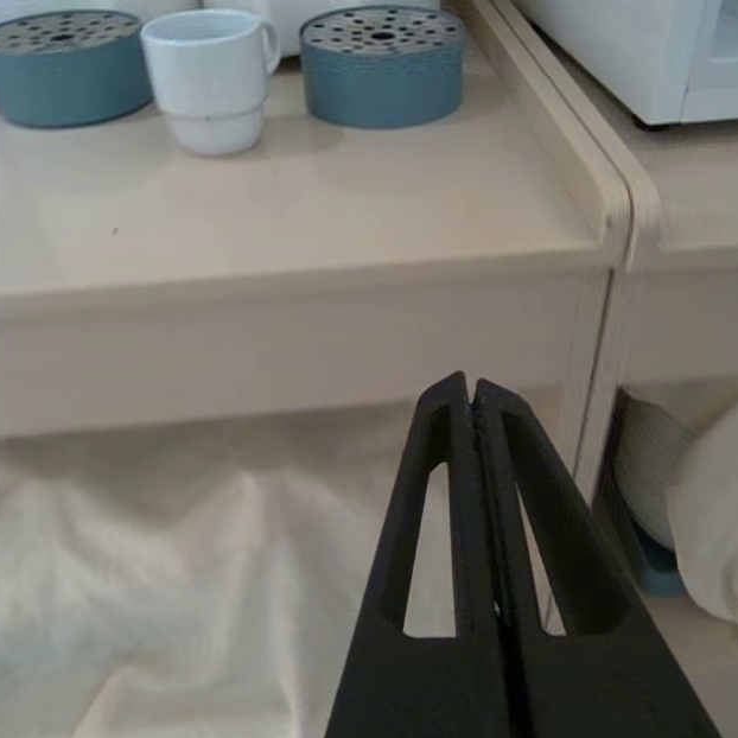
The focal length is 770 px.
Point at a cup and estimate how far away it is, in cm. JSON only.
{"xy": [211, 72], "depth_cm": 47.1}
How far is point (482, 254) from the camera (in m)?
0.415
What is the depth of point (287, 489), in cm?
67.7
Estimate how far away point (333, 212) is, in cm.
45.1
